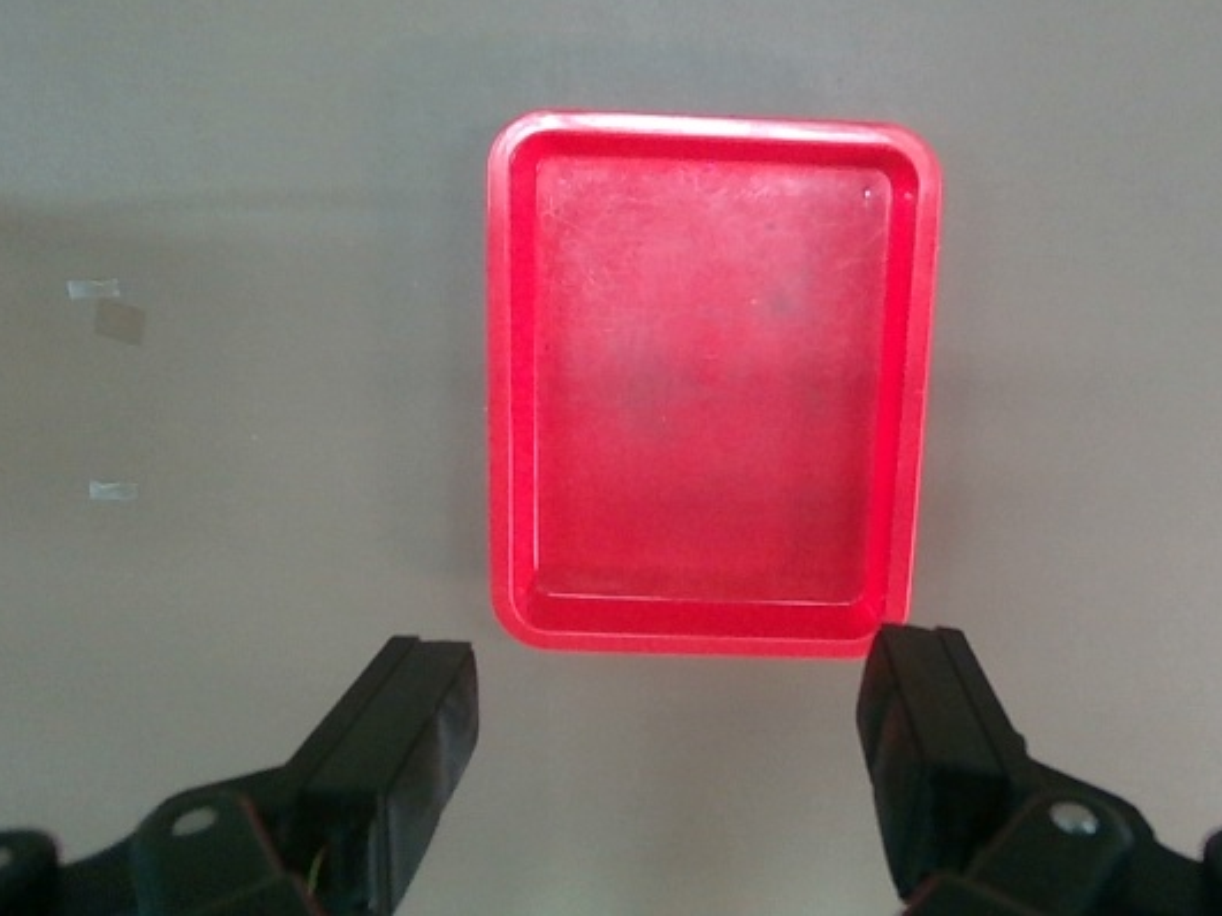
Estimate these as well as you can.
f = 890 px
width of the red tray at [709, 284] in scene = 264 millimeters
